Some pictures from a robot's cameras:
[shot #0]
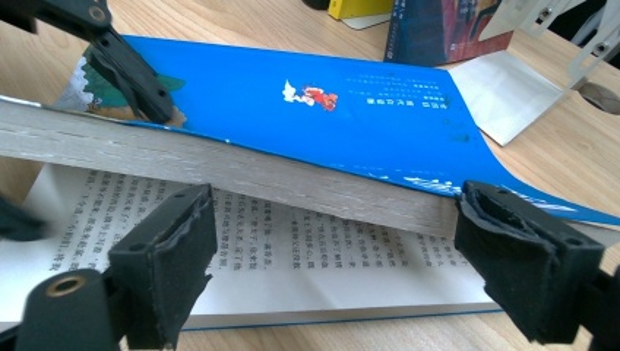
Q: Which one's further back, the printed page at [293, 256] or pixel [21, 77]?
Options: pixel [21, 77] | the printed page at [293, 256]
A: pixel [21, 77]
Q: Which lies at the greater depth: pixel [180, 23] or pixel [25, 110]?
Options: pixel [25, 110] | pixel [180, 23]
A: pixel [180, 23]
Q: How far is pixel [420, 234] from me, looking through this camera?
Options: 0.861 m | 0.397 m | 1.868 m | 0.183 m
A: 0.183 m
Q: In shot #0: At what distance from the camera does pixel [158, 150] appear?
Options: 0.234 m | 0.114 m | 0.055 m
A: 0.114 m
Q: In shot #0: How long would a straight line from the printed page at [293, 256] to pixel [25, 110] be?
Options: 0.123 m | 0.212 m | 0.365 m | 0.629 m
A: 0.123 m
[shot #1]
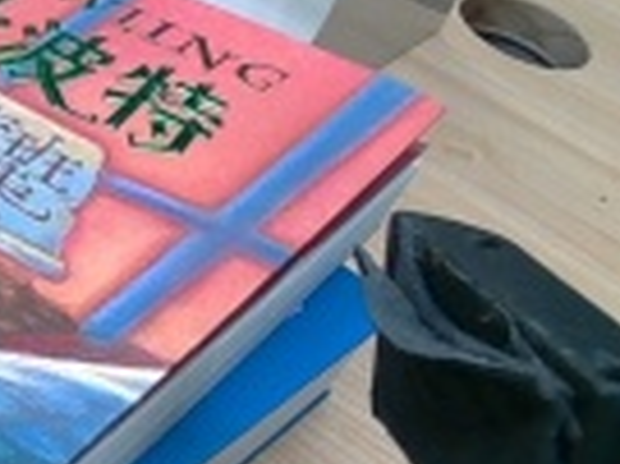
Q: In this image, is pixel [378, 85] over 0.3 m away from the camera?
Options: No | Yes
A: No
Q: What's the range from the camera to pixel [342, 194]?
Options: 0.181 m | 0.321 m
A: 0.181 m
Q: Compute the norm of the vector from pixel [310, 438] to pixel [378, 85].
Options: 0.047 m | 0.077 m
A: 0.077 m
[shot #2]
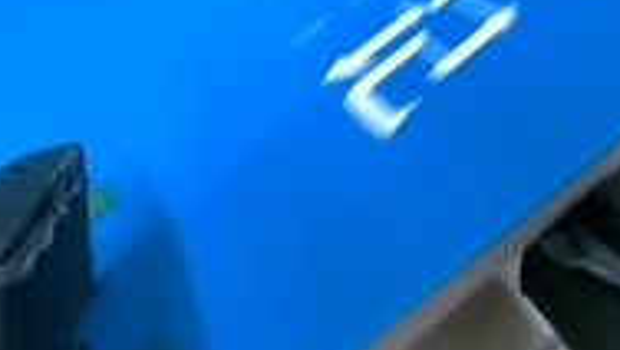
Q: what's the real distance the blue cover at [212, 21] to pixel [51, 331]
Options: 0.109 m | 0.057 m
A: 0.057 m
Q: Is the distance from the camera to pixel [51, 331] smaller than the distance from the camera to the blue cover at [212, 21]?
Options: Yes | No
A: Yes
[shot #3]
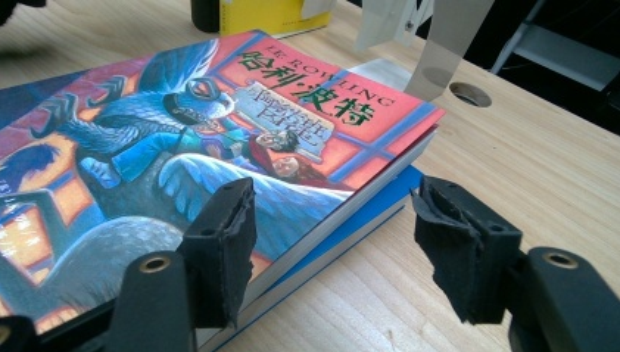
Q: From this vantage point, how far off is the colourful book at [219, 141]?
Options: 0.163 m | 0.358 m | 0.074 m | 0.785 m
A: 0.163 m
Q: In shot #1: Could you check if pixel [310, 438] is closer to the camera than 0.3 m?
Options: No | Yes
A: Yes
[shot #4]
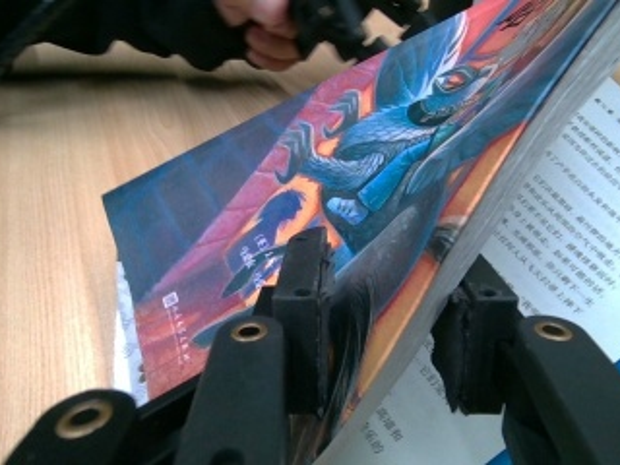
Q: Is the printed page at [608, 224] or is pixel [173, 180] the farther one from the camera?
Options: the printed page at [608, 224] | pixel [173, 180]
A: pixel [173, 180]
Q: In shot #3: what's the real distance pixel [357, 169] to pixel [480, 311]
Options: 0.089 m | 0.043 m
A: 0.089 m
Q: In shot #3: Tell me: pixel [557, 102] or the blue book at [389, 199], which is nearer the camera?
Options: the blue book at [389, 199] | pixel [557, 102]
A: the blue book at [389, 199]
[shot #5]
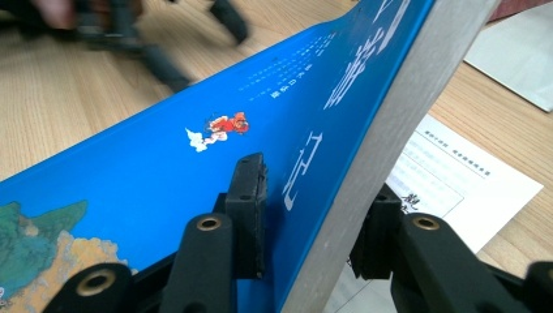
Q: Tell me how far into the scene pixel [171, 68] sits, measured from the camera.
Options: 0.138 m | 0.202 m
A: 0.202 m
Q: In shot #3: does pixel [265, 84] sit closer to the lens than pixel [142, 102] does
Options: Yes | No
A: No
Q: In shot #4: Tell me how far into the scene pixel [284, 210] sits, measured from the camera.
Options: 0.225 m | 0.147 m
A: 0.147 m
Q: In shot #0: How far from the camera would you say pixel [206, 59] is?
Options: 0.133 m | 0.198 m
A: 0.198 m
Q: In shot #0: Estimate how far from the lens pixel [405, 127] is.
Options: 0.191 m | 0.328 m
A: 0.191 m
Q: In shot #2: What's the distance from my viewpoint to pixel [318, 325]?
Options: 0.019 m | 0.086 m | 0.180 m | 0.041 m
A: 0.086 m
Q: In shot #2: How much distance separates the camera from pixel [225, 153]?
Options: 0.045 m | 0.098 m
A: 0.098 m
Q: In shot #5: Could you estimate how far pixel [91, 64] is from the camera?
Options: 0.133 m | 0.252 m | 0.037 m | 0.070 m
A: 0.252 m
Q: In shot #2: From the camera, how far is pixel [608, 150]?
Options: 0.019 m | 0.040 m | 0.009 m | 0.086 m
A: 0.086 m
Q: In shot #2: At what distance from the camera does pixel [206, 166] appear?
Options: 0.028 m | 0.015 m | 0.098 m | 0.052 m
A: 0.098 m
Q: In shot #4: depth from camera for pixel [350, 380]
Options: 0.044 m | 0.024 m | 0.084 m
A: 0.084 m
